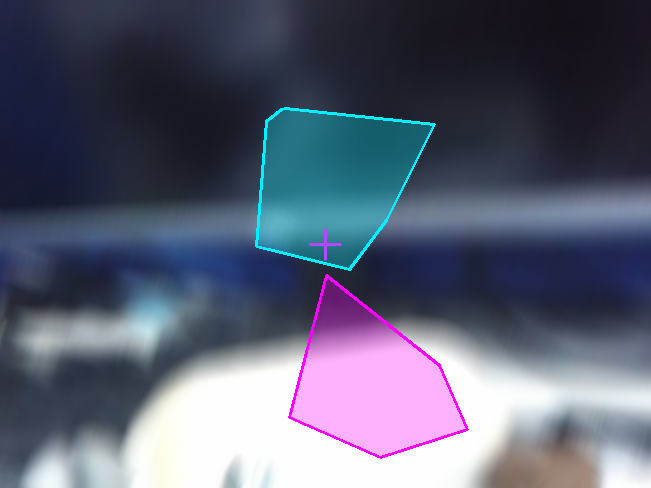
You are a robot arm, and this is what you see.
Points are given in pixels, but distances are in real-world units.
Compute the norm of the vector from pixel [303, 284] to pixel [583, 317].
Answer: 22.9 centimeters
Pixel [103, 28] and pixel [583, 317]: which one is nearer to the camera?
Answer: Pixel [103, 28]
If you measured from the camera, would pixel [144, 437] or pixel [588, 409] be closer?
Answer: Pixel [144, 437]
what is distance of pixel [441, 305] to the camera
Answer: 53.9 centimeters
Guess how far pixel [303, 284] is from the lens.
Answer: 54.0 centimeters
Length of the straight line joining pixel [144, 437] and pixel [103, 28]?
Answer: 27.4 centimeters
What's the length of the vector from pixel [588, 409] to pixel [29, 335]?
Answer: 46.6 centimeters
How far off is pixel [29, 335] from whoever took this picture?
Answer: 56.2 centimeters
